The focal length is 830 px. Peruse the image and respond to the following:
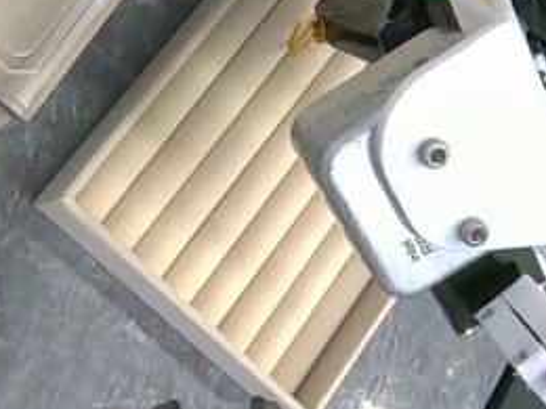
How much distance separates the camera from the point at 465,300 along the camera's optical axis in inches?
6.99

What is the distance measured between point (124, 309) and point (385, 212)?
16.6cm

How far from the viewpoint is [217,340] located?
30.2 cm

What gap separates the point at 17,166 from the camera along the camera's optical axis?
28.9 cm

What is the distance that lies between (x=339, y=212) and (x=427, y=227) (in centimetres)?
1.8

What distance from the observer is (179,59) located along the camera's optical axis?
29.7 cm

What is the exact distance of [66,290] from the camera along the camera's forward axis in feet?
0.971

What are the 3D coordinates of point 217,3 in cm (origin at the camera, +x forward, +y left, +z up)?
(31.3, 2.1, 7.3)

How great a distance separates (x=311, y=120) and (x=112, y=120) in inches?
5.40

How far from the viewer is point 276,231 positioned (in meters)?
0.329

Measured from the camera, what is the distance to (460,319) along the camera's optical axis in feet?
0.595

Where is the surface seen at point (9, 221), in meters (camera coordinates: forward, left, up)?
(0.286, 0.093, -0.006)

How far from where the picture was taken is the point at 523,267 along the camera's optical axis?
180 millimetres

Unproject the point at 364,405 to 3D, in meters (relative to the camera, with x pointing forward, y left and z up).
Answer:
(0.367, -0.041, -0.091)

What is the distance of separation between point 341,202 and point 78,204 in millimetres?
141

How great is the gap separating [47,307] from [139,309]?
0.036 metres

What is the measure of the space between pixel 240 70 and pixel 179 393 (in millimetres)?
127

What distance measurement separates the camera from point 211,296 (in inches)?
12.27
